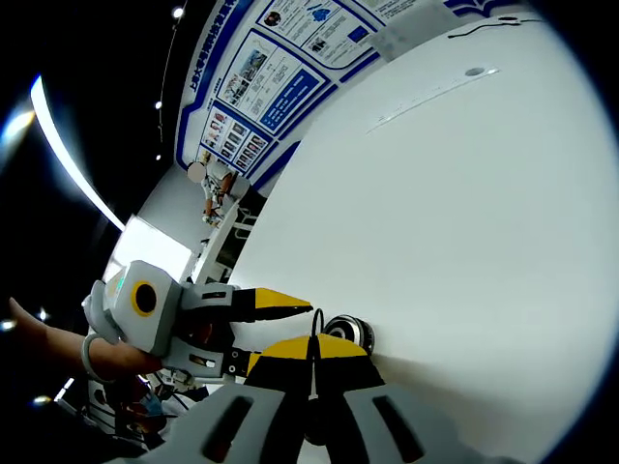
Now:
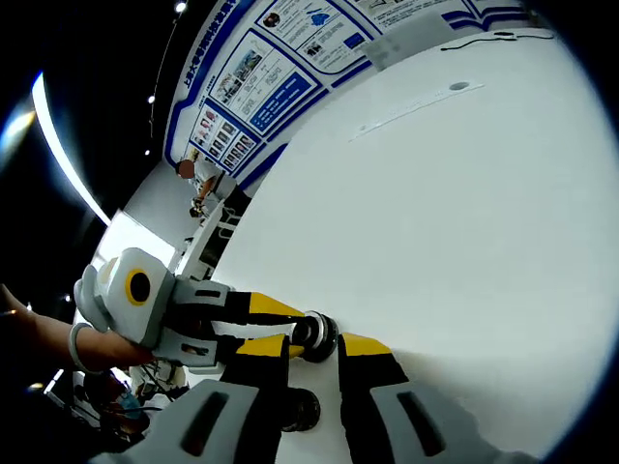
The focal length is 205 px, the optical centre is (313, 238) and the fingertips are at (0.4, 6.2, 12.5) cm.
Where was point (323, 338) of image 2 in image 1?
[357, 343]
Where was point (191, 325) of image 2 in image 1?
[201, 330]
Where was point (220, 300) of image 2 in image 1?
[226, 300]
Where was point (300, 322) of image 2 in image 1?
[330, 326]
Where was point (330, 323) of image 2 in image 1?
[365, 327]
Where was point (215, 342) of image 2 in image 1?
[221, 354]
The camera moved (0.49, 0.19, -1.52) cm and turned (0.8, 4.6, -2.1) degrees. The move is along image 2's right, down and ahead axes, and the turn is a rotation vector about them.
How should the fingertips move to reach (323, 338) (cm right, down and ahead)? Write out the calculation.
In image 1: (357, 343)
Lens distortion: too large to triangulate
Estimated depth ≈ 14.3 cm
Right of the camera ≈ 0.8 cm
Down from the camera ≈ 7.5 cm
Offset = (right, down, depth) − fingertips = (0.8, 7.5, 14.3) − (0.4, 6.2, 12.5) = (0.4, 1.3, 1.8) cm
Between the fingers? no
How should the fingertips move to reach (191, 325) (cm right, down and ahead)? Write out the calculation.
In image 1: (201, 330)
Lens distortion: too large to triangulate
Estimated depth ≈ 16.1 cm
Right of the camera ≈ -11.9 cm
Down from the camera ≈ 8.4 cm
Offset = (right, down, depth) − fingertips = (-11.9, 8.4, 16.1) − (0.4, 6.2, 12.5) = (-12.3, 2.2, 3.6) cm
Between the fingers? no
